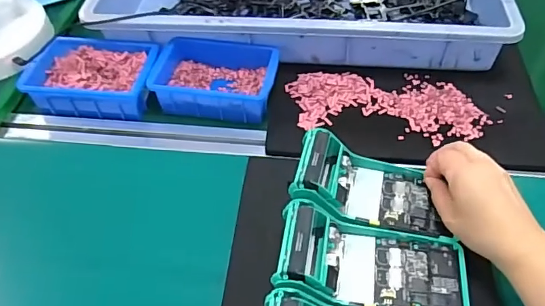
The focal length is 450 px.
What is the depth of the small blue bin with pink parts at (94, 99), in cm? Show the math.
Edge pixels: (16, 83), (148, 92)
Real size ≈ 17.0 cm
Size in the image = √((148 - 16)² + (92 - 83)²) = 132 px
Distance = focal length · real size / size in the image = 450 · 17.0 / 132 = 58.0 cm
